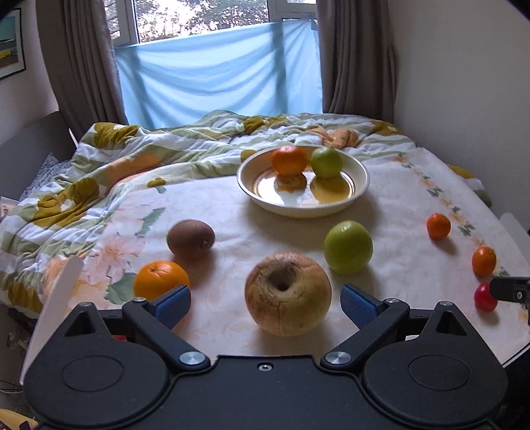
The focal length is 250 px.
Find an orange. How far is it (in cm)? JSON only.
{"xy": [159, 277], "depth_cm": 21.1}
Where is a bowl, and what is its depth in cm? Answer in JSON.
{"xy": [304, 196], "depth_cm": 35.2}
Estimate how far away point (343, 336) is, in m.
0.199
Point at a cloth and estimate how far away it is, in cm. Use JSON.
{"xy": [354, 30], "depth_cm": 96.9}
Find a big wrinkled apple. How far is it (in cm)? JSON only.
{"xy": [288, 290], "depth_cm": 18.2}
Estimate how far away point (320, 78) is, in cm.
135.2
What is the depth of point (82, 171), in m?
0.856
